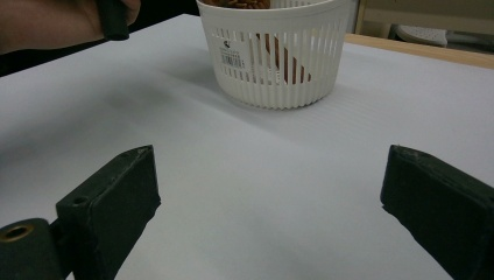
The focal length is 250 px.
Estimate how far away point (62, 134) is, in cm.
27.7
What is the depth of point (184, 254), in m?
0.16
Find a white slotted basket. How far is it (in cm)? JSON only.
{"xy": [275, 46], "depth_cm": 22.7}
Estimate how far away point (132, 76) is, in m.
0.37
